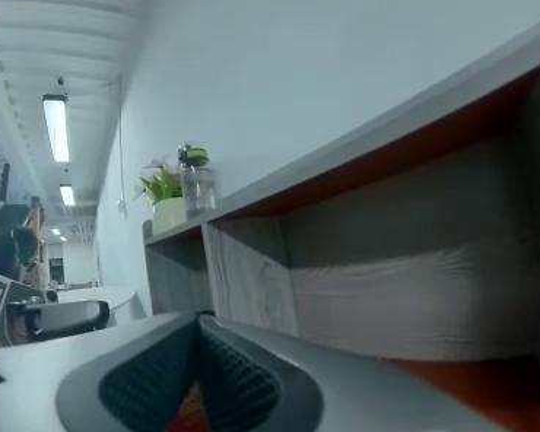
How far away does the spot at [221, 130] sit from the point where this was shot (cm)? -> About 45.3 centimetres.
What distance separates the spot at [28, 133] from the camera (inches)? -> About 55.0 inches.
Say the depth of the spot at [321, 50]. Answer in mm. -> About 270 millimetres.
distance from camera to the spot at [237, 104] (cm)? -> About 40.6 centimetres.
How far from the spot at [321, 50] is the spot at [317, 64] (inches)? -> About 0.9 inches.
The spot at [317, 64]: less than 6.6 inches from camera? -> No.
